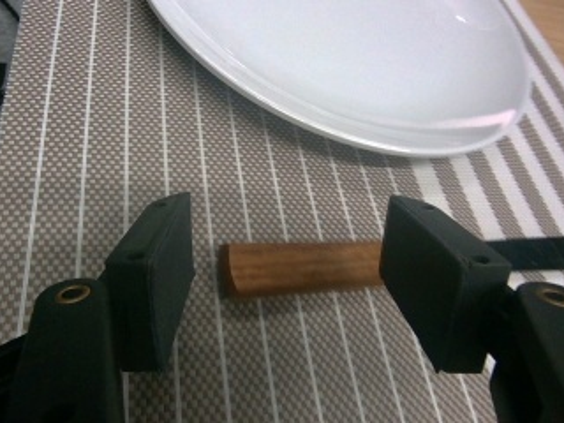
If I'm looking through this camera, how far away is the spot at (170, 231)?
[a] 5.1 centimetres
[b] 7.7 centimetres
b
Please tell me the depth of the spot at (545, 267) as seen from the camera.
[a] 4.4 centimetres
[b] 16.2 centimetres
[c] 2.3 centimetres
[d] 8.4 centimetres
b
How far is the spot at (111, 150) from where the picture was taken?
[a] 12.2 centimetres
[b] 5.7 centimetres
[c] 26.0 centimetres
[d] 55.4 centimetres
a
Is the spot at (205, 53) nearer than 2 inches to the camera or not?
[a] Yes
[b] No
b
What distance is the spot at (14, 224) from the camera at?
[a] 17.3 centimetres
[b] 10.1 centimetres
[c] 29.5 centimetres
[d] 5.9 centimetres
b
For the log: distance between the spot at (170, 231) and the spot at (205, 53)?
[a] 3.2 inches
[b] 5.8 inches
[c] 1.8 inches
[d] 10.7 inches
a
